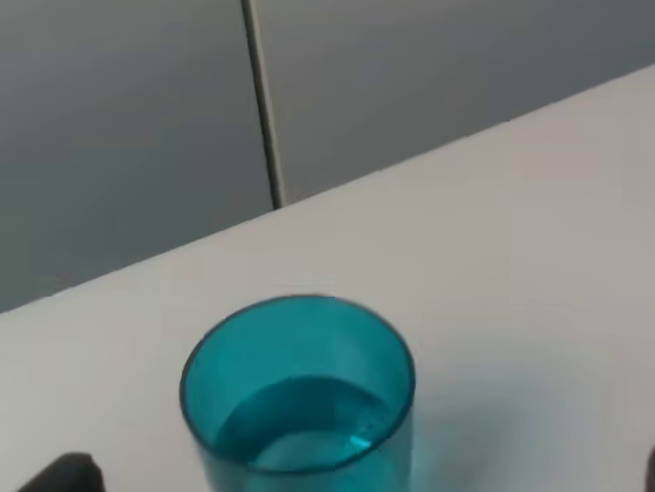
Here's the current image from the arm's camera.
### Find the counter. Give the pixel, then the depth in cm. Answer in JSON.
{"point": [554, 290], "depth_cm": 40.0}

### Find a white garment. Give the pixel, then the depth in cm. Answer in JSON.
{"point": null, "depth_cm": null}

### Where in the image can you see the teal cup? Answer in JSON.
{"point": [297, 454]}

